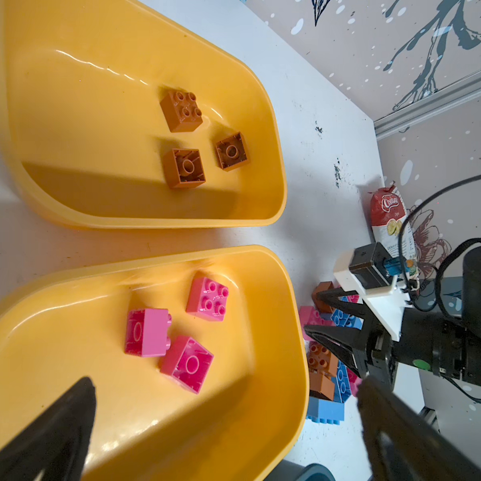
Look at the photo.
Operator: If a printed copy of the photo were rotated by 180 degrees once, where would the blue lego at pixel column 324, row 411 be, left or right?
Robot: left
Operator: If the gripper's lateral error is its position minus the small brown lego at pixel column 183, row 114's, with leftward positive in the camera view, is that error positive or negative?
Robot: negative
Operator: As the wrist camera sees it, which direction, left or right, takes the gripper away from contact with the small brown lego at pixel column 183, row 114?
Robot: right
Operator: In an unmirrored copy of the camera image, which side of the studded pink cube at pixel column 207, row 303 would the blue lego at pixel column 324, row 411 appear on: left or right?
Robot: right
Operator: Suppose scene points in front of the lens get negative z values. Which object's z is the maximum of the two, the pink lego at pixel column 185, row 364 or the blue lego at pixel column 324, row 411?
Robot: the pink lego
